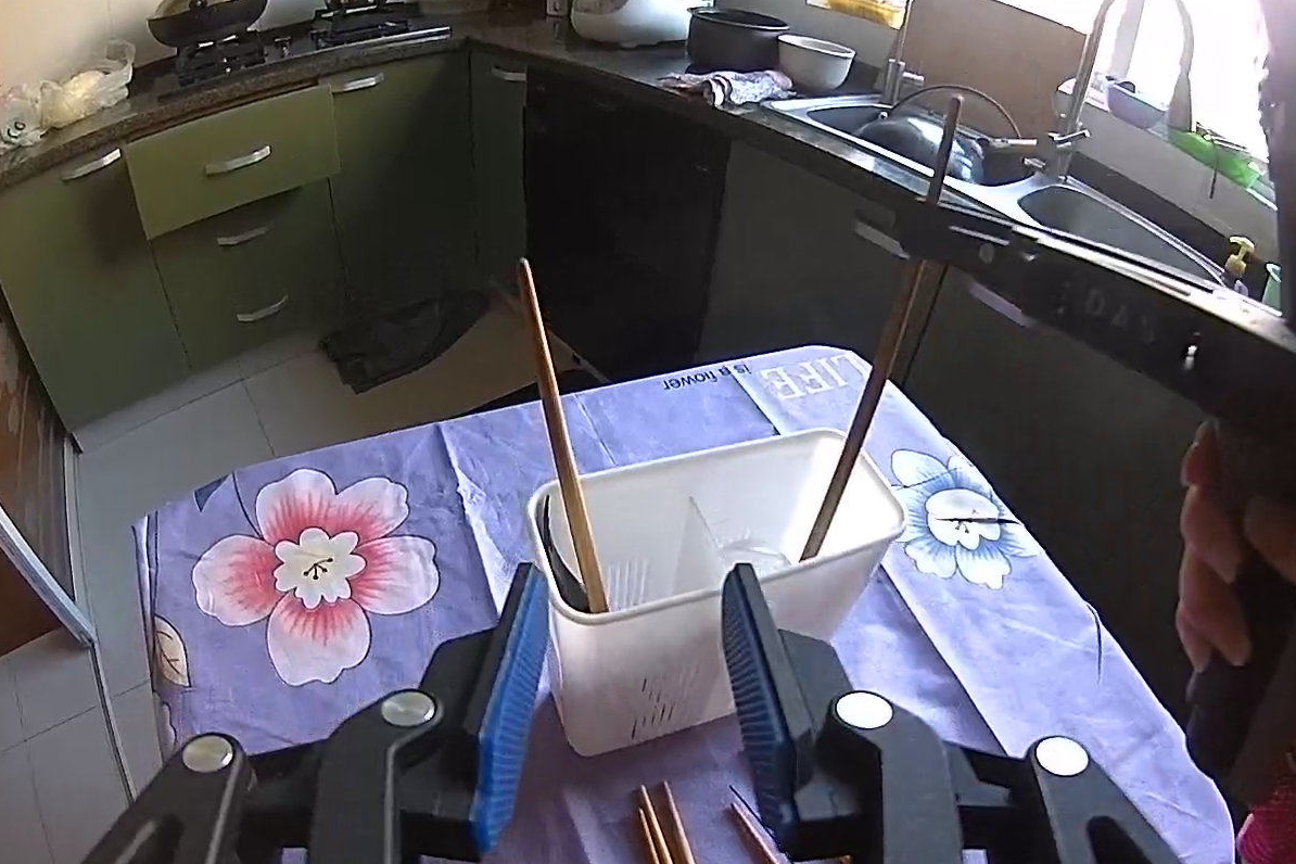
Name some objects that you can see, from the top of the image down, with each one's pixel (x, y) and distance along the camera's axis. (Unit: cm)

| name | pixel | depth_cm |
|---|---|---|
| black cooking pot | [721, 39] | 112.1 |
| black gas stove | [252, 50] | 126.6 |
| white bowl | [813, 65] | 107.7 |
| white plastic basket | [668, 533] | 28.4 |

